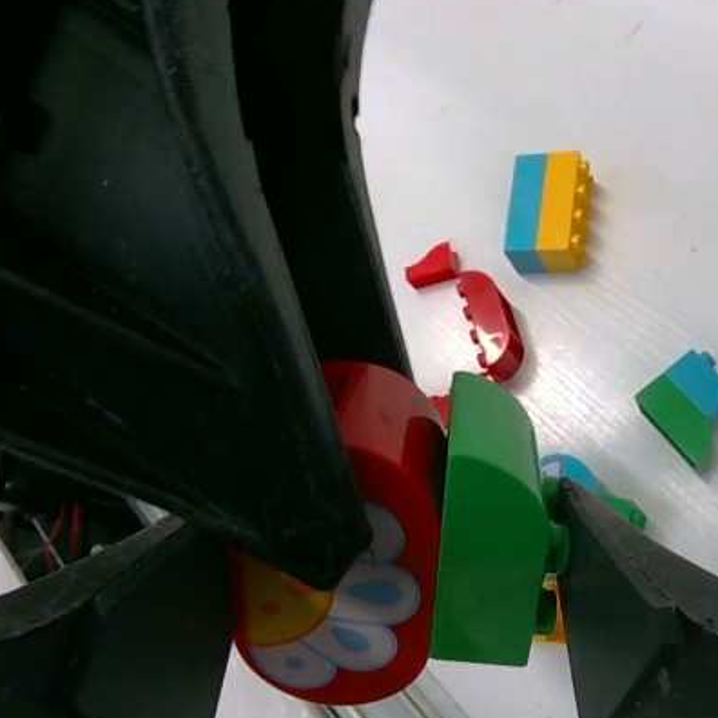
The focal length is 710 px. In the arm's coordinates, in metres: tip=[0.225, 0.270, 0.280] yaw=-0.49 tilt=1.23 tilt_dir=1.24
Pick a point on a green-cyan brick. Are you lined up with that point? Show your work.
Green-cyan brick: at (684, 401)
Spot straight below the gripper: (399, 497)
Offset right in the image ≈ 0.049 m
Offset up in the image ≈ 0.087 m
Image right, in the arm's axes = (cos(yaw), sin(yaw)) = (cos(-0.49), sin(-0.49)) = (0.882, -0.471)
Image up, in the arm's axes = (-sin(yaw), cos(yaw)) = (0.471, 0.882)
Move = offset right * image right + offset up * image up = 0.049 * (0.882, -0.471) + 0.087 * (0.471, 0.882) = (0.084, 0.054) m
New position = tip + move = (0.225, 0.270) + (0.084, 0.054) = (0.309, 0.324) m
Length of the move = sqrt(0.084^2 + 0.054^2) = 0.100 m
Lined up (within 0.02 m)? 0.100 >= 0.02, so no
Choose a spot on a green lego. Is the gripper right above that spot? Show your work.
Green lego: at (488, 521)
Spot straight below the gripper: (399, 497)
Offset right in the image ≈ 0.027 m
Offset up in the image ≈ -0.010 m
Image right, in the arm's axes = (cos(yaw), sin(yaw)) = (cos(-0.49), sin(-0.49)) = (0.882, -0.471)
Image up, in the arm's axes = (-sin(yaw), cos(yaw)) = (0.471, 0.882)
Move = offset right * image right + offset up * image up = 0.027 * (0.882, -0.471) + (-0.010) * (0.471, 0.882) = (0.019, -0.022) m
New position = tip + move = (0.225, 0.270) + (0.019, -0.022) = (0.244, 0.248) m
Length of the move = sqrt(0.019^2 + (-0.022)^2) = 0.029 m
Lined up (within 0.02 m)? 0.029 >= 0.02, so no
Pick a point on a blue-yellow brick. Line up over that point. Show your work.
Blue-yellow brick: at (548, 209)
Spot straight below the gripper: (399, 497)
Offset right in the image ≈ -0.013 m, after correcting for the viewing angle (in raw pixels, the point is right of the landing spot)
Offset up in the image ≈ 0.211 m
Image right, in the arm's axes = (cos(yaw), sin(yaw)) = (cos(-0.49), sin(-0.49)) = (0.882, -0.471)
Image up, in the arm's axes = (-sin(yaw), cos(yaw)) = (0.471, 0.882)
Move = offset right * image right + offset up * image up = -0.013 * (0.882, -0.471) + 0.211 * (0.471, 0.882) = (0.088, 0.192) m
New position = tip + move = (0.225, 0.270) + (0.088, 0.192) = (0.313, 0.462) m
Length of the move = sqrt(0.088^2 + 0.192^2) = 0.211 m
Lined up before the move (within 0.02 m)? 0.211 >= 0.02, so no
